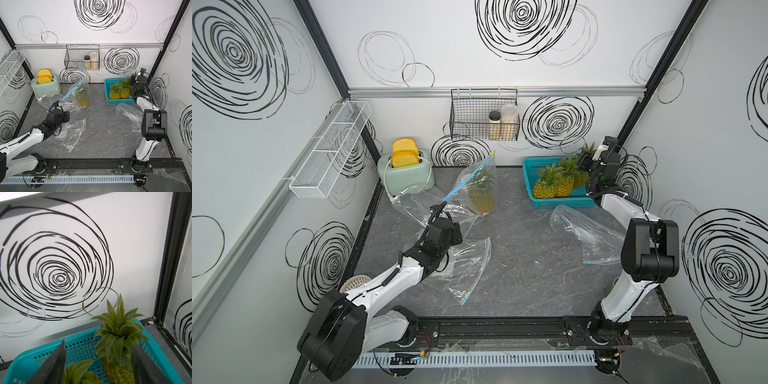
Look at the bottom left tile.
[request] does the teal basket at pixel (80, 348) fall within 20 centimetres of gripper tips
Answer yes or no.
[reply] No
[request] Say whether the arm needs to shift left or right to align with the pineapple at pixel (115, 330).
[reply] Right
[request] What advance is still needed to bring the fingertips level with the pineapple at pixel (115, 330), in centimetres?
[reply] About 7.8 centimetres
